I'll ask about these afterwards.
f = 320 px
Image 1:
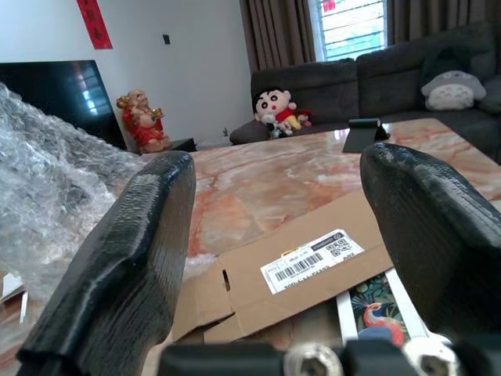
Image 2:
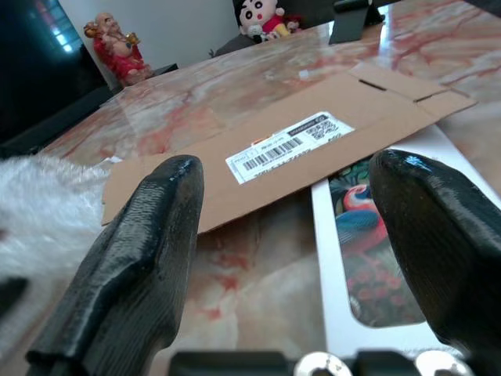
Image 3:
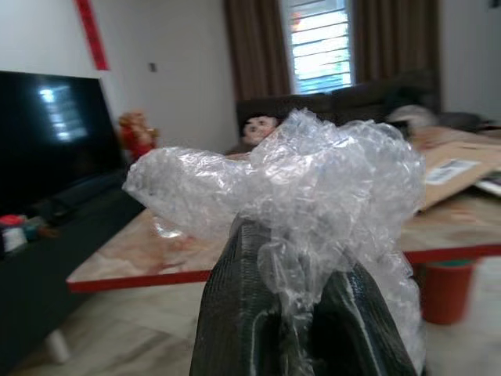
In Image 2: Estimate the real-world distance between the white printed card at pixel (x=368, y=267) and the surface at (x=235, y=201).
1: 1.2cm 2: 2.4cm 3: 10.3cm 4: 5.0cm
3
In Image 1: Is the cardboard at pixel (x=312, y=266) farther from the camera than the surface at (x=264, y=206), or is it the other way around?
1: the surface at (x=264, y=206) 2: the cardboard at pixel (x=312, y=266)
1
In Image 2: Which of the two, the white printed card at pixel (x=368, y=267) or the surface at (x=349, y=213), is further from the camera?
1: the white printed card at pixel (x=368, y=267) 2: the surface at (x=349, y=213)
2
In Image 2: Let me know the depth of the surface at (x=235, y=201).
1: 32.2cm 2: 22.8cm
2
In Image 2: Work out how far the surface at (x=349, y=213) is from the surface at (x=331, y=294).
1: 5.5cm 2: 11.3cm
1
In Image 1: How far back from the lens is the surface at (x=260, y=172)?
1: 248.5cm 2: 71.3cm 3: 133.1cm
2
